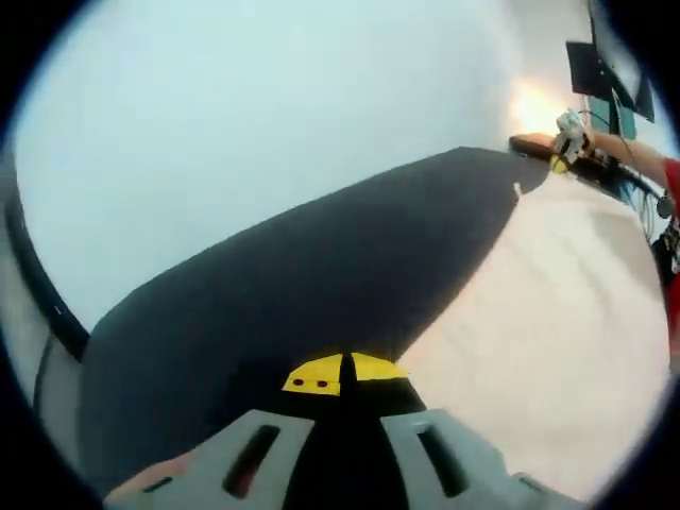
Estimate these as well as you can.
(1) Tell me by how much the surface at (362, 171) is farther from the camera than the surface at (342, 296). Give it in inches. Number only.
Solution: 10.7
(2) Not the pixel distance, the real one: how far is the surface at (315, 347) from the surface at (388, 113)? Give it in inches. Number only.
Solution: 19.7
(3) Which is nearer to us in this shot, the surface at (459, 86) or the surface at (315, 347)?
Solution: surface at (315, 347)
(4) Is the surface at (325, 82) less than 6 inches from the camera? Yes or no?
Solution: no
